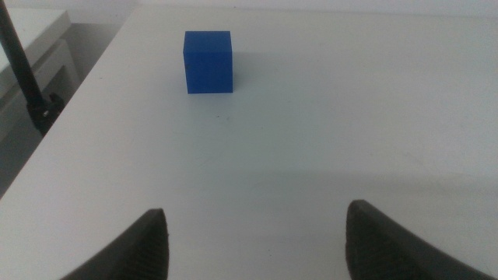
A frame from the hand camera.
the blue cube vertical offset from gripper line, gripper frame (cm)	up by 3
